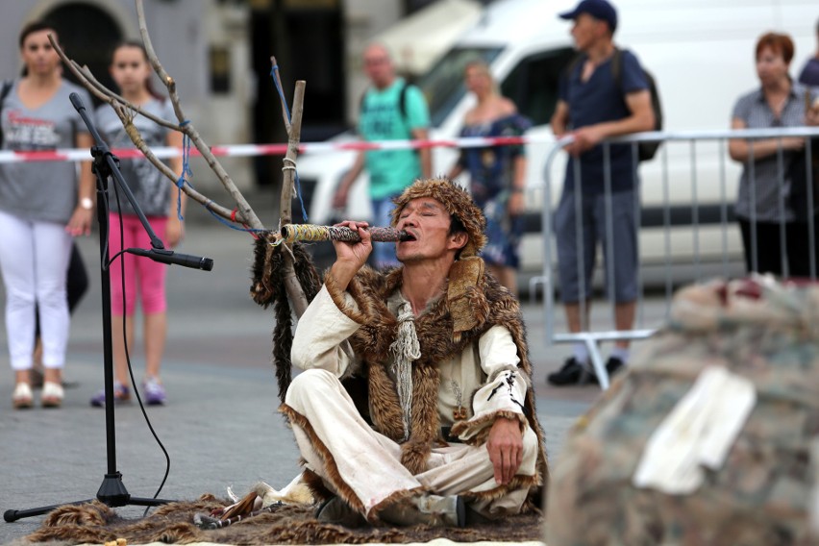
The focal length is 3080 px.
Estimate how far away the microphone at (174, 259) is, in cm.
1013.3
